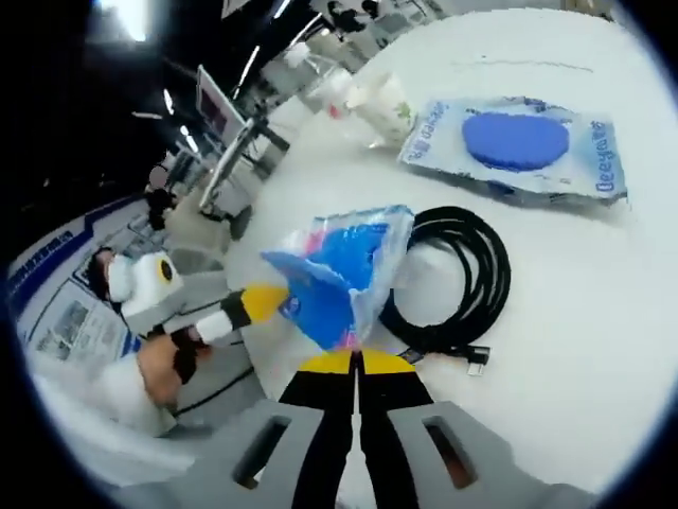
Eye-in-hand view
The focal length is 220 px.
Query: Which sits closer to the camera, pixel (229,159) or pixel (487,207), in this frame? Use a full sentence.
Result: Of pixel (229,159) and pixel (487,207), nearest the camera position is pixel (487,207).
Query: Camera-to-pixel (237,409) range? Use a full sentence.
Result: Along the camera's viewing axis, pixel (237,409) is 8.3in out.
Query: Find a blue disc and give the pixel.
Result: (519,142)
